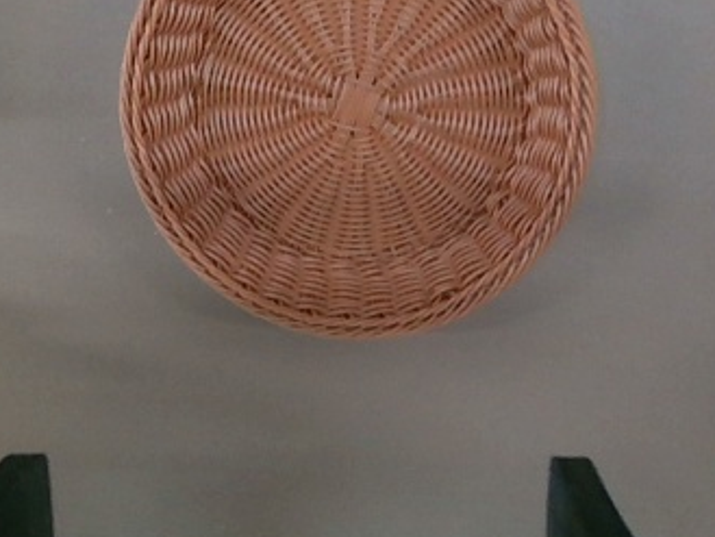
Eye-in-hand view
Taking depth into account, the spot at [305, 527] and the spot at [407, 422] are 11.9 centimetres apart.
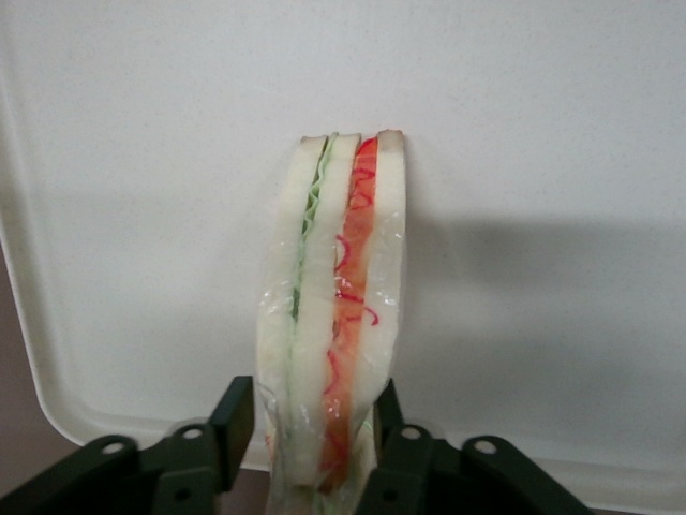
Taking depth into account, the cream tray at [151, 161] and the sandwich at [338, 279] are 12.6 centimetres apart.
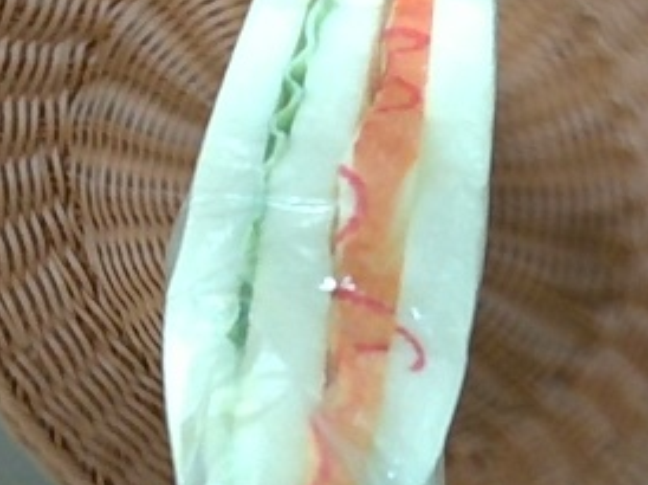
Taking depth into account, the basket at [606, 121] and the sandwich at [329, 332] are 20.4 centimetres apart.
